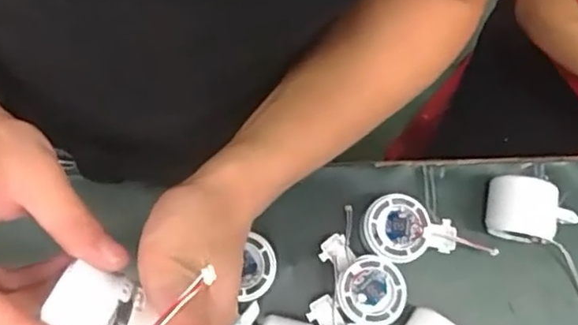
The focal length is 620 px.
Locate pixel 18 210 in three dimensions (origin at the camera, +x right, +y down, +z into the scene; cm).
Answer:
(-12.5, 2.1, 28.5)

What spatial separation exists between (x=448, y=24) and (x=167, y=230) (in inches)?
8.57

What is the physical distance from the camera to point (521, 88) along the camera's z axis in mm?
801

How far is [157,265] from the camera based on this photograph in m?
0.276

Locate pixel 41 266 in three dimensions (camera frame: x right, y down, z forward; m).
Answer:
(-0.128, 0.052, 0.321)

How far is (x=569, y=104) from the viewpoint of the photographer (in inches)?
31.14

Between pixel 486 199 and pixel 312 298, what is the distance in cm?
19.0

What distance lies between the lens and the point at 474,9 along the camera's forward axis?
0.403 m

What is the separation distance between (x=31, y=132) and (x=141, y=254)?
0.086m

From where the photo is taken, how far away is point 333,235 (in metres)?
0.595

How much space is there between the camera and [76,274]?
282 millimetres

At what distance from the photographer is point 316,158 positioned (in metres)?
0.356

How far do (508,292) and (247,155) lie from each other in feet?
1.250

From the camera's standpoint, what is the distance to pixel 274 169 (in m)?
0.338

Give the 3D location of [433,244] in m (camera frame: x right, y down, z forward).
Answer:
(0.128, 0.071, 0.589)

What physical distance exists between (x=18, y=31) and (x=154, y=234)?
0.123 m

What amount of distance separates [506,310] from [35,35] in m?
0.489

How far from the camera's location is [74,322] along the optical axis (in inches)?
10.64
